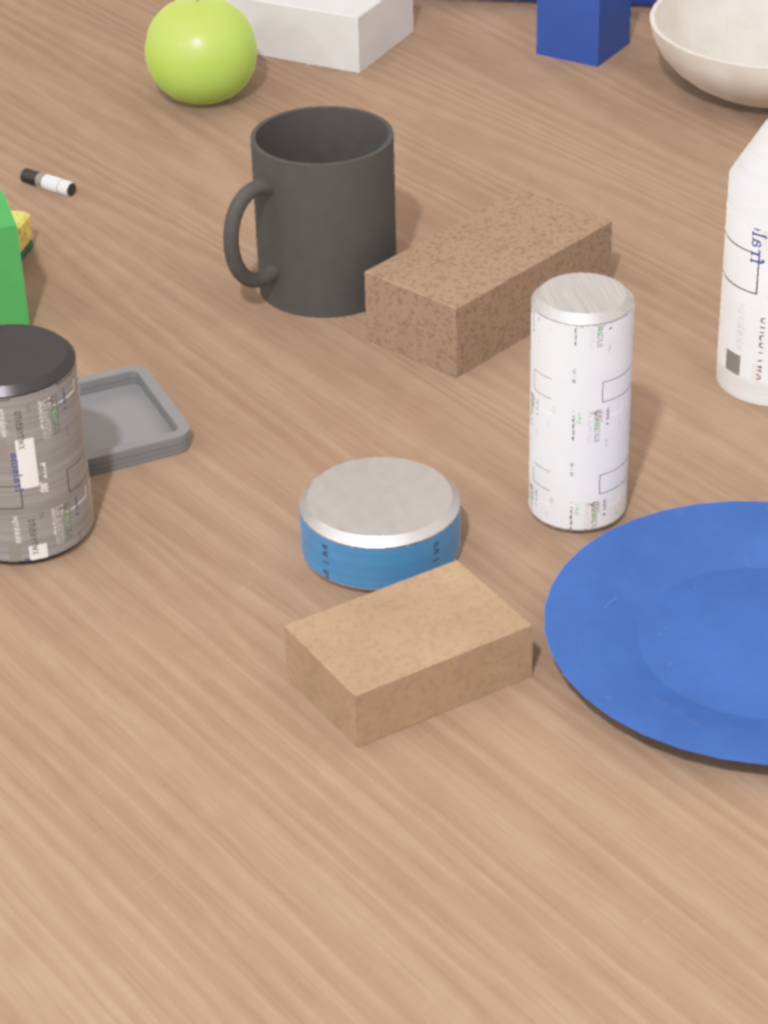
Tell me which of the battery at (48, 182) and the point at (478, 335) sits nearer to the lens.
point at (478, 335)
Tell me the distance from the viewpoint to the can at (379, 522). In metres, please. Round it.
1.2
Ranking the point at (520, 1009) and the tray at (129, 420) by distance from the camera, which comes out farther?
tray at (129, 420)
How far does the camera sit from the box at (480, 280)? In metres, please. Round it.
1.4
